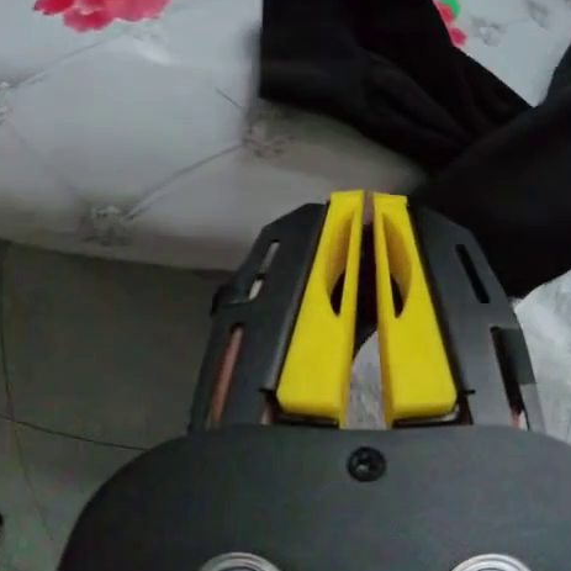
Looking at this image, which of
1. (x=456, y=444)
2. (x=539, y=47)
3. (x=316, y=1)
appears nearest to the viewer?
(x=456, y=444)

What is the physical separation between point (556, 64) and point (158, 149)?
0.39 metres

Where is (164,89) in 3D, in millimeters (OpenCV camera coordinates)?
(-82, -115, 191)

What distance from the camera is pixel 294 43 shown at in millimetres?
177

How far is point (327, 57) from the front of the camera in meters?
0.18

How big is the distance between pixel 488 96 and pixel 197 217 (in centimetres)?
23.6

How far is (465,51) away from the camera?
217 mm

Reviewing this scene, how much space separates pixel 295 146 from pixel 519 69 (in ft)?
0.78

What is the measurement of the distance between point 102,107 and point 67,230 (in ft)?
0.26

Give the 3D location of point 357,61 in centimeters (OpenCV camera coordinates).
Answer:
(3.9, -13.5, 17.8)

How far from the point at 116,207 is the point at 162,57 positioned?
0.10m

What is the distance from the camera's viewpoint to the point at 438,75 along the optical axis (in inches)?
7.34

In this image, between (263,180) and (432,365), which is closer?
(432,365)

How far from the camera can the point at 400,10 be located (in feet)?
0.56

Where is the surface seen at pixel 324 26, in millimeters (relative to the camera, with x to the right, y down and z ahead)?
(17, -160, 176)

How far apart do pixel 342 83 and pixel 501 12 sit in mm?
234

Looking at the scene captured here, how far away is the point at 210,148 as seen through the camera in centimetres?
19.9

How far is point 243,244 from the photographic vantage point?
219mm

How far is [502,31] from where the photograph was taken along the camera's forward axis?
0.730ft

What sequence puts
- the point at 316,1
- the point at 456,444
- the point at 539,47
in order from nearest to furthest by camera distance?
the point at 456,444, the point at 316,1, the point at 539,47

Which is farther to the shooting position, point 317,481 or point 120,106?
point 120,106

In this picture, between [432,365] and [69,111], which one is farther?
[69,111]

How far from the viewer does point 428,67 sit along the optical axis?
185 mm
